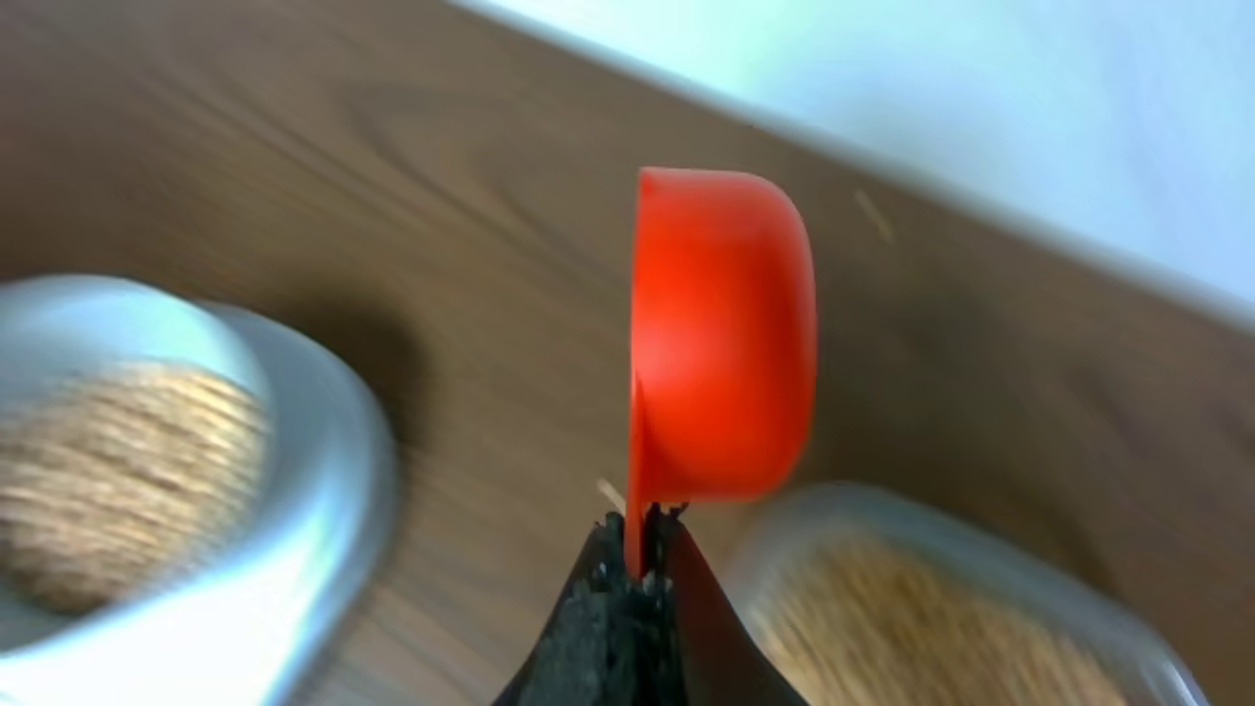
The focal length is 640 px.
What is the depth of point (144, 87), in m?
0.360
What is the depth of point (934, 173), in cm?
36.3
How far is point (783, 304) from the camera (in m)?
0.097
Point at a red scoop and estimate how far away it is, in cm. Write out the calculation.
Position in the image: (720, 277)
Endpoints: (632, 371), (814, 377)
Span in pixels = sqrt((814 - 632)^2 + (377 - 371)^2) = 182 px
True span: about 2.9 cm
Depth = focal length * true span / span in pixels = 640 * 2.9 / 182 = 10.2 cm
